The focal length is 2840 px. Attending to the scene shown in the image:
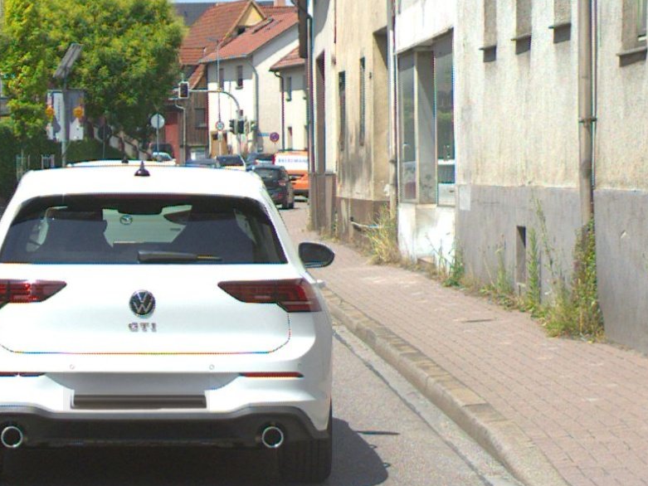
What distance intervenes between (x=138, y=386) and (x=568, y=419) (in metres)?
3.71

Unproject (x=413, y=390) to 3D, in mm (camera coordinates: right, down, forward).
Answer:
(589, 966, 18798)

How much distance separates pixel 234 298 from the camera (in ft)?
39.9

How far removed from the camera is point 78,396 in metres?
12.1

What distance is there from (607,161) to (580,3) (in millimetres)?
2784

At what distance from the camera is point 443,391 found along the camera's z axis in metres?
18.2

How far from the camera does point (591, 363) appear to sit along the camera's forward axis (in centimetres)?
1832

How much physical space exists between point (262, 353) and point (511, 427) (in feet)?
10.5

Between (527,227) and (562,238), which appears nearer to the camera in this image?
(562,238)

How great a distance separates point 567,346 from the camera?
2004 centimetres

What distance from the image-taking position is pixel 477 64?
29.0 m

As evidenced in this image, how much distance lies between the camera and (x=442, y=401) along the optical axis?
18.0m

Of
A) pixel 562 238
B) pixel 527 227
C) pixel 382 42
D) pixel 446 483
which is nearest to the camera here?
pixel 446 483

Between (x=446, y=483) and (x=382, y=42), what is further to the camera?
(x=382, y=42)

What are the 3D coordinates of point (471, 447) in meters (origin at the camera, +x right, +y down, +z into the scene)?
(0.78, 1.08, 15.14)

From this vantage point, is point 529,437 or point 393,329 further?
point 393,329

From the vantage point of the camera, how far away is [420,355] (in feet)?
66.3

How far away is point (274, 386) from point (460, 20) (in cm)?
1899

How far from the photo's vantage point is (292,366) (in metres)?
12.2

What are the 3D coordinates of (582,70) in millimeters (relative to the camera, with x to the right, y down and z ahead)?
(2028, -1351, 22360)

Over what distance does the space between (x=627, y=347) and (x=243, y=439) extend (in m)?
7.73

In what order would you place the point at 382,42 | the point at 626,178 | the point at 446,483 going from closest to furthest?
the point at 446,483
the point at 626,178
the point at 382,42

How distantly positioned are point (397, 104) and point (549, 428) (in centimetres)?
2443
